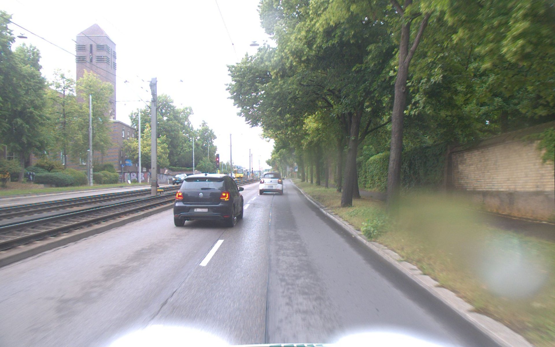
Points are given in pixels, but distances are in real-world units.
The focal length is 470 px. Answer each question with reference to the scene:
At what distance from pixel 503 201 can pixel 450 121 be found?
154 inches

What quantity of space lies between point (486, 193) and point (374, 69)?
239 inches

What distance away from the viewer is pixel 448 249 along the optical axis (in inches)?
308

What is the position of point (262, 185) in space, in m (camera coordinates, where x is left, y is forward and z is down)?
(1.29, 31.65, 0.94)

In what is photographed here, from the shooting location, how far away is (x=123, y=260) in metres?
8.04

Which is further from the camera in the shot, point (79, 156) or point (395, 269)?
point (79, 156)

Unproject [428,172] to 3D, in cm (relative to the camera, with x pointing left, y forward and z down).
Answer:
(-733, 2336, 7)

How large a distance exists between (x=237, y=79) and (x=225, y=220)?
1043 cm

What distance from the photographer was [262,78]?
73.0 ft

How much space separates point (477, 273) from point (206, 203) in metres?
7.27

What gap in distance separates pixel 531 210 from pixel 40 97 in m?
44.3

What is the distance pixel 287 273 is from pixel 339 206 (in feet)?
38.0

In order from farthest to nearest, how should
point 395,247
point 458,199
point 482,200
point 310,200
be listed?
point 310,200
point 458,199
point 482,200
point 395,247

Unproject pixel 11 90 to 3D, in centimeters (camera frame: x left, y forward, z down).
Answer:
(2249, 3876, -630)

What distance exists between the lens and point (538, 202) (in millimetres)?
13925

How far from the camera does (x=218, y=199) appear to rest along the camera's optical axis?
1206 centimetres

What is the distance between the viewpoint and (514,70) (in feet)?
43.9

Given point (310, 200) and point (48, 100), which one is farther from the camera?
point (48, 100)

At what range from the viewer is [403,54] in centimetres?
1118

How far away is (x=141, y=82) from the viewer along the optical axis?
1203 inches

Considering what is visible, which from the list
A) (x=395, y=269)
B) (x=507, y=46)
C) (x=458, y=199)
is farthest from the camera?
(x=458, y=199)

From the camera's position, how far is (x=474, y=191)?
1831 centimetres

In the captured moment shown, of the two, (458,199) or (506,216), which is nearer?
(506,216)
